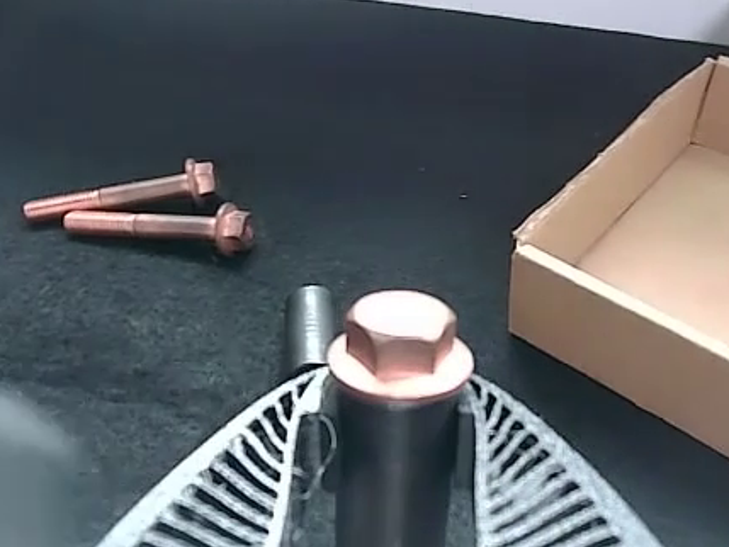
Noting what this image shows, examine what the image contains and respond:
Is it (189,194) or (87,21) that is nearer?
(189,194)

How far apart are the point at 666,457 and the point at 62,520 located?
185 millimetres

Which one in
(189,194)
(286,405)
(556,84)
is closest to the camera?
(286,405)

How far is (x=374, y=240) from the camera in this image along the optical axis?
0.320m

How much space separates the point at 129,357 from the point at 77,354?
19 millimetres

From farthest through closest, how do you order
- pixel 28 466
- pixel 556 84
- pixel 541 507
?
1. pixel 556 84
2. pixel 28 466
3. pixel 541 507

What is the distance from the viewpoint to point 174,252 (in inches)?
12.66

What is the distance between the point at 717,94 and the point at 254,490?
29.1 centimetres

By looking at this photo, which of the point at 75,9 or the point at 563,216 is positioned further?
the point at 75,9

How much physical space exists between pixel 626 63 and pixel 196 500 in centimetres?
37.8

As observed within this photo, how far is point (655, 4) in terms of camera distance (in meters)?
0.404

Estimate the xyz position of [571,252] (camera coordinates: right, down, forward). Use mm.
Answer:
(78, -8, 286)

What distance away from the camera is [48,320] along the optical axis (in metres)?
0.297

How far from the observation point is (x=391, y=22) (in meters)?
0.459

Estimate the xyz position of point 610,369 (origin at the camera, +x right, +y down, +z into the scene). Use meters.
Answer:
(0.081, 0.031, 0.249)

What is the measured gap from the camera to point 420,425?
4.55 inches

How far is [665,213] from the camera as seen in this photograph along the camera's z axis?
12.25 inches

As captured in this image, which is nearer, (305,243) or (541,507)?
(541,507)

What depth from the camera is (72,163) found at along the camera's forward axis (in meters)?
0.371

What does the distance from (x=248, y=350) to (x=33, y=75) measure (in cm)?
24.4

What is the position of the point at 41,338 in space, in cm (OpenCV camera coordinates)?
(-11.7, 2.4, 29.0)

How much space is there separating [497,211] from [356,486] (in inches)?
8.76

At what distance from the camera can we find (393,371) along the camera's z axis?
11.6 centimetres
